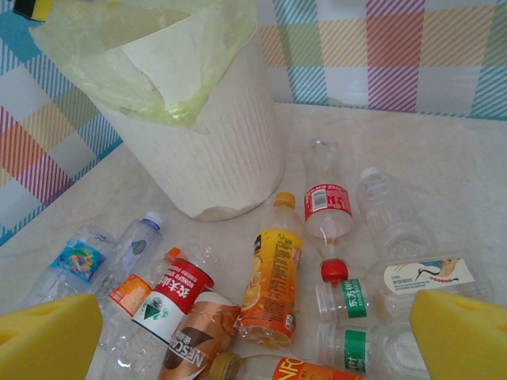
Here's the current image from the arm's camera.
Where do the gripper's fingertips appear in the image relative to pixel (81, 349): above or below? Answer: The gripper's fingertips appear above pixel (81, 349) in the image.
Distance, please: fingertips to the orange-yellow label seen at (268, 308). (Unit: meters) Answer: Around 0.249 metres, I'd say.
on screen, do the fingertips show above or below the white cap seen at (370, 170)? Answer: The fingertips appear below the white cap seen at (370, 170) in the image.
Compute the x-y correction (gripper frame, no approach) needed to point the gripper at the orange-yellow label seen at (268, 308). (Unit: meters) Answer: It's 0.017 metres to the right and 0.181 metres down in the gripper's frame.
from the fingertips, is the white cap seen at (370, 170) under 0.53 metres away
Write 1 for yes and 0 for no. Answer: 1
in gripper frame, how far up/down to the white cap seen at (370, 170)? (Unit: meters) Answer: The up/down offset of the white cap seen at (370, 170) from the tool axis, in the gripper's frame, is 0.101 metres down.
